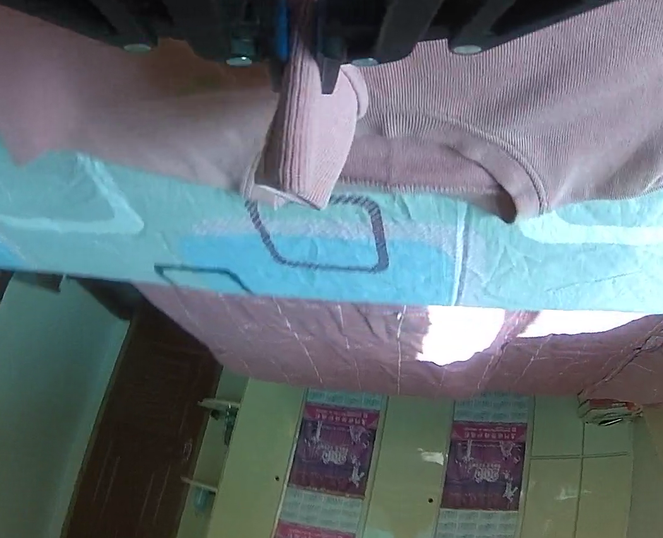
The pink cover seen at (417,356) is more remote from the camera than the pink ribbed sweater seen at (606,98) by 1.11 meters.
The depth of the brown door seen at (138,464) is 2.84 meters.
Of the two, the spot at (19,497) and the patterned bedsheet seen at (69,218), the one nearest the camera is the patterned bedsheet seen at (69,218).
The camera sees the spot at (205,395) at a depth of 2.96 meters.
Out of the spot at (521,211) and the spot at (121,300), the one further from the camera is the spot at (121,300).
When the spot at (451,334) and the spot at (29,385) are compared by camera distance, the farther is the spot at (29,385).
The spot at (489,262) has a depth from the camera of 0.36 meters.
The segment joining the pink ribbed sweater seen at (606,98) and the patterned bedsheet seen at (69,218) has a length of 0.45 meters.
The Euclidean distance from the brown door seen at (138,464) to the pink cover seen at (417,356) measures 2.43 meters.
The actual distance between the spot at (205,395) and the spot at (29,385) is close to 1.16 meters.
